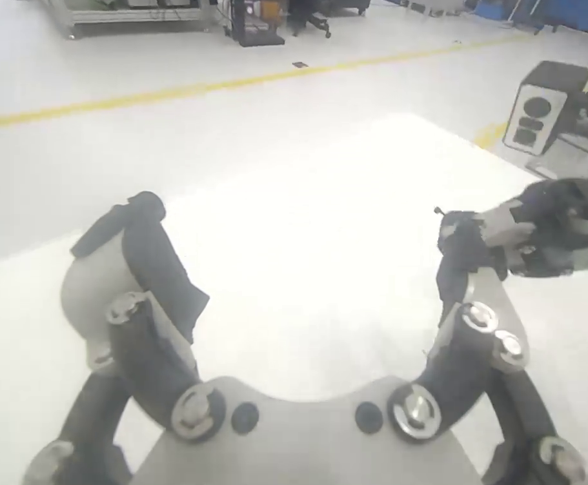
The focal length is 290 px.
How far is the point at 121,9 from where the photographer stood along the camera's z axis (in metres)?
2.282

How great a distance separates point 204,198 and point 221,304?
0.182 meters

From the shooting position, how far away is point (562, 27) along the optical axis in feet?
12.769

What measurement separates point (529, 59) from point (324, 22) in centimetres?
256.7

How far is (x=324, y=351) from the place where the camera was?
0.323m

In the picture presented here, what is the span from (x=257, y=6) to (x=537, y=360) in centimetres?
311.3

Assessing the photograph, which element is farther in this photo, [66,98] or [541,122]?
[66,98]

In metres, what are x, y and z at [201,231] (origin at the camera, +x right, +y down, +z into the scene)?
(-0.127, -0.019, 0.413)

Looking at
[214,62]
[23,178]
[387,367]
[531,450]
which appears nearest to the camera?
[531,450]

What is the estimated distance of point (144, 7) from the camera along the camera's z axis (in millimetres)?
2307

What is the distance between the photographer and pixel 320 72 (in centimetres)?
230.2

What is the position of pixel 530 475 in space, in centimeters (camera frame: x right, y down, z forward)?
(5.2, 5.0, 6.5)

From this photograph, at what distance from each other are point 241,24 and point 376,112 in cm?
152.8

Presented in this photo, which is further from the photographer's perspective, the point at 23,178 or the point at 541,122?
the point at 23,178

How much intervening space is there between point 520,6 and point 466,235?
629.4 centimetres

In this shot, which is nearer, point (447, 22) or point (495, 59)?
point (495, 59)

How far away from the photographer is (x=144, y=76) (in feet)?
6.442

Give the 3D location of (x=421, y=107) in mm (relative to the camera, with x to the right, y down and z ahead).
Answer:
(1009, -1072, 2090)

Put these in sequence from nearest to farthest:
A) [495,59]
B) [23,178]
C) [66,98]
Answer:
[23,178] → [66,98] → [495,59]

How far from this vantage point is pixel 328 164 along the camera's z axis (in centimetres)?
53.3

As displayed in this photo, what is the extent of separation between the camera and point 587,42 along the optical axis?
11.897ft

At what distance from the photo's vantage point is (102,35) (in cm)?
230.4

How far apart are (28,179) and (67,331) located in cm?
142.3
